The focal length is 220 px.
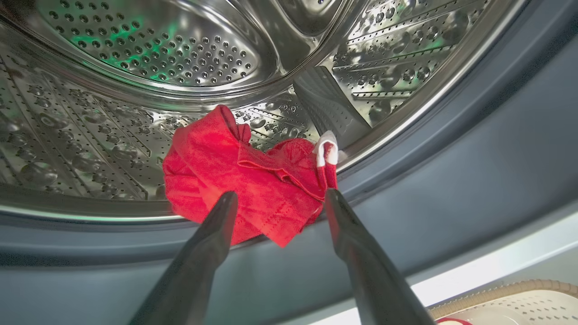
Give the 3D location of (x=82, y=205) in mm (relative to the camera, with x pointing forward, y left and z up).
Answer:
(159, 154, -36)

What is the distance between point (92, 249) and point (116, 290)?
0.105 feet

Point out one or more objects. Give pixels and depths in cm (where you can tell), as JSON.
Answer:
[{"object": "steel drum", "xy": [181, 58]}, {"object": "grey gasket", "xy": [451, 180], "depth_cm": 13.4}, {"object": "red garment", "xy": [252, 180], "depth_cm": 15.3}]

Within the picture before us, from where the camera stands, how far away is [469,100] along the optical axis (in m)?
0.131

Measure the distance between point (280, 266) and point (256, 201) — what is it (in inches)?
2.14

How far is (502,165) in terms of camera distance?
11.3 cm

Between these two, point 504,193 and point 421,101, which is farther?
point 421,101

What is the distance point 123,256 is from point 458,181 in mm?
221

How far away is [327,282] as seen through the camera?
0.491ft

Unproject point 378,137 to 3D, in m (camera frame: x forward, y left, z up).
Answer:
(0.187, -0.075, 0.017)

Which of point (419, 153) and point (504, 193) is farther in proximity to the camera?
point (419, 153)

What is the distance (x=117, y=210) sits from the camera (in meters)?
0.172

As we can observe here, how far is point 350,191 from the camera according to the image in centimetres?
18.0

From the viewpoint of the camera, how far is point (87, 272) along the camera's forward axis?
128 millimetres

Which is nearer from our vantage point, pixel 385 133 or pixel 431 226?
pixel 431 226

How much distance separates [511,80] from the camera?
0.367 ft

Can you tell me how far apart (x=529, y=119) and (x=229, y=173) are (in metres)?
0.169

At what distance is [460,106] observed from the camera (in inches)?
5.34
